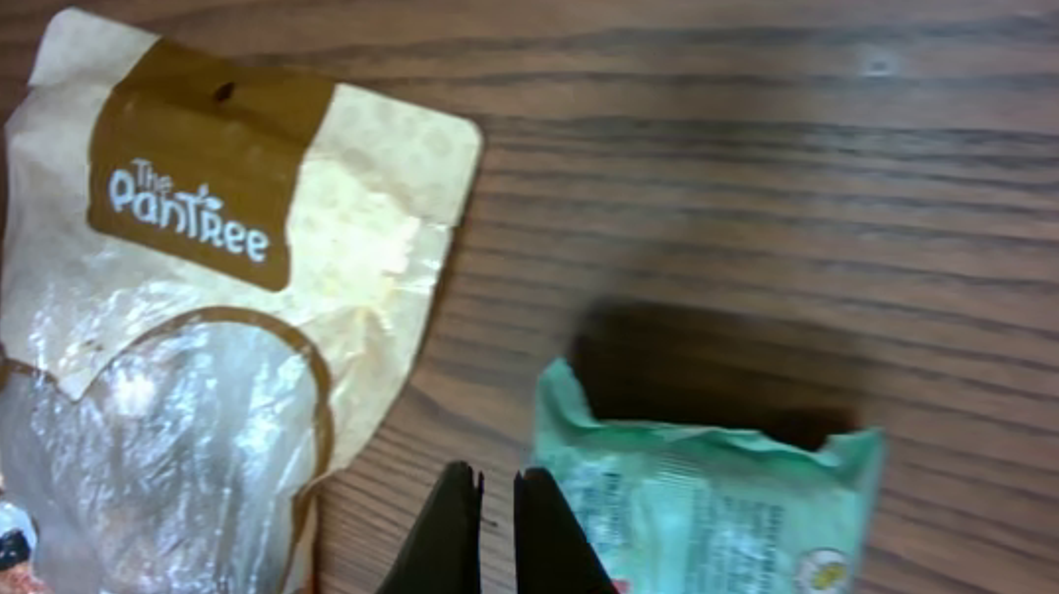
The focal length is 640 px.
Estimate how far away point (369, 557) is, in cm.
20.3
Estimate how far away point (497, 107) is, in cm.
16.7
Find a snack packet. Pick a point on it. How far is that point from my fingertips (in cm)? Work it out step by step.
Where the fingertips would meet: pixel (516, 499), depth: about 9.5 cm
Snack packet: pixel (237, 197), depth: about 17.6 cm
Ahead = object depth - fingertip depth = 17.6 - 9.5 = 8.1 cm
Right of the fingertips: about -7.7 cm
Down from the fingertips: about -5.3 cm
Total distance = sqrt(ahead^2 + right^2 + down^2) = sqrt(8.1^2 + (-7.7)^2 + (-5.3)^2) = 12.4 cm
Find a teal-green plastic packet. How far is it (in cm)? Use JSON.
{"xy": [723, 514], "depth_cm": 13.1}
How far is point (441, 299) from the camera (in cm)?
18.1
